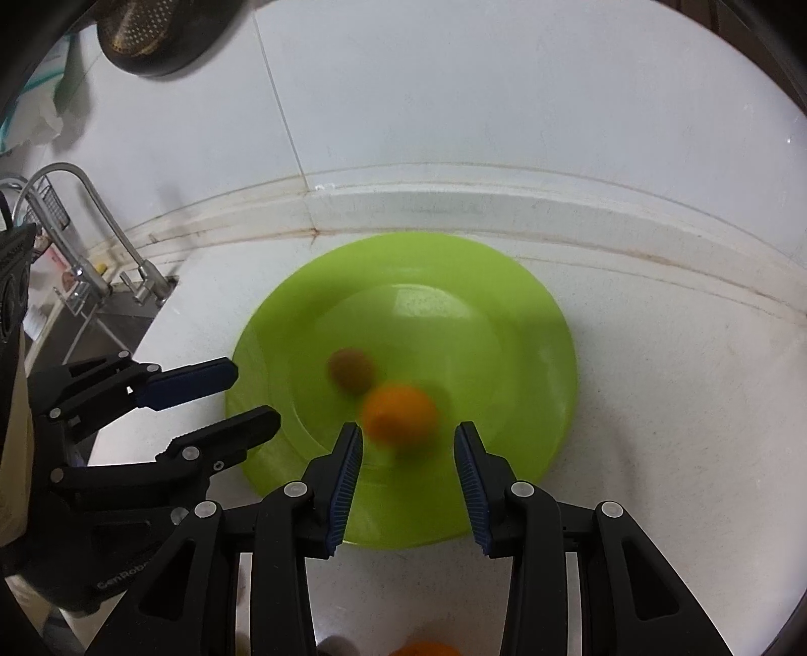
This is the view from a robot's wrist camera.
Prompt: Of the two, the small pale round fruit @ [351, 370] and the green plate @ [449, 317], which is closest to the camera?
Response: small pale round fruit

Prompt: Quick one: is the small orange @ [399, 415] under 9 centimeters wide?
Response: Yes.

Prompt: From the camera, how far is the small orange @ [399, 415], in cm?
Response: 14.7

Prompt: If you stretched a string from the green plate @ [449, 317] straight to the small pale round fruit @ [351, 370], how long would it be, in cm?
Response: 7.4

